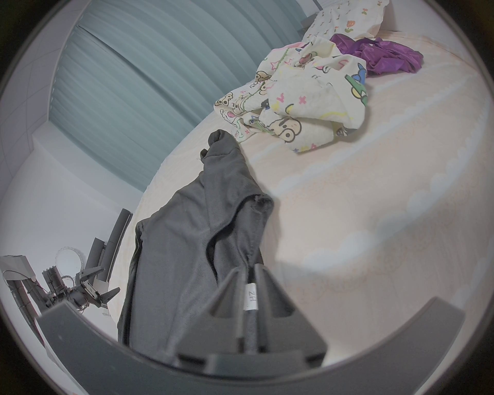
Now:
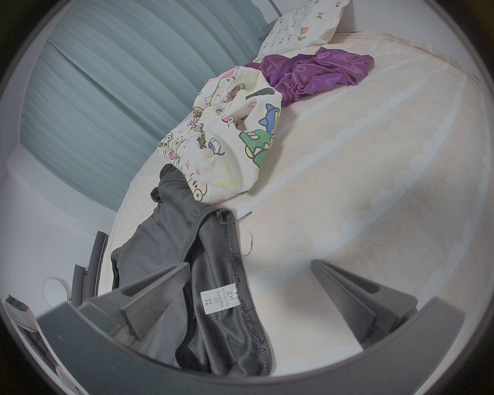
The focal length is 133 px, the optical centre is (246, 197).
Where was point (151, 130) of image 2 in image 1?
[186, 114]
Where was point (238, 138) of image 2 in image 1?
[343, 80]
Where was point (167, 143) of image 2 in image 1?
[227, 102]
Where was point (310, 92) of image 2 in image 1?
[378, 72]
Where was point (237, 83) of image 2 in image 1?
[311, 50]
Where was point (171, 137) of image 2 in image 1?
[232, 96]
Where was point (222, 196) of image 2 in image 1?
[318, 140]
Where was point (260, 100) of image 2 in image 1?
[352, 58]
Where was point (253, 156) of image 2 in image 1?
[361, 97]
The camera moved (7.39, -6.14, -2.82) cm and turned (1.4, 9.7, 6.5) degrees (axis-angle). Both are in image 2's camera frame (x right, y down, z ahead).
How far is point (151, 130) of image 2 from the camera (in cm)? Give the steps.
Match in image 1: (186, 114)
Lens distortion: too large to triangulate
Depth ≈ 115.8 cm
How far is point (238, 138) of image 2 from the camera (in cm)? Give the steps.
Match in image 1: (343, 80)
Lens distortion: too large to triangulate
Depth ≈ 12.7 cm
